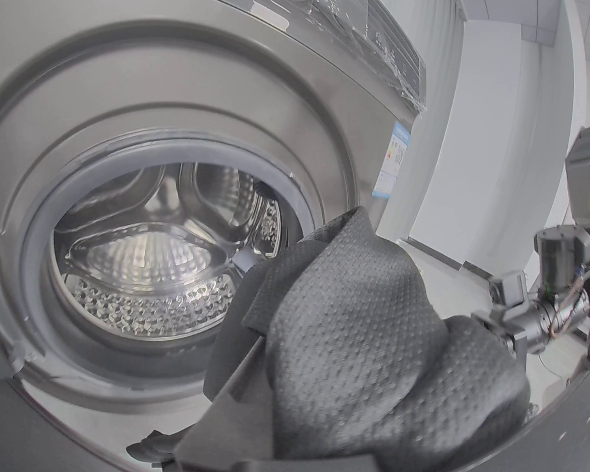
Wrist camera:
the spot at (270, 46) or the spot at (207, 224) farther away	The spot at (207, 224).
the spot at (426, 213) or the spot at (331, 95) farther away	The spot at (426, 213).
estimated 3D distance, the spot at (225, 99) to the spot at (449, 199)	234.3 centimeters.
greater camera distance (the spot at (449, 199), the spot at (442, 292))	The spot at (449, 199).
camera range to the spot at (225, 99)	13.1 centimeters.
line length the spot at (442, 292) to the spot at (270, 46)	185.7 centimeters.
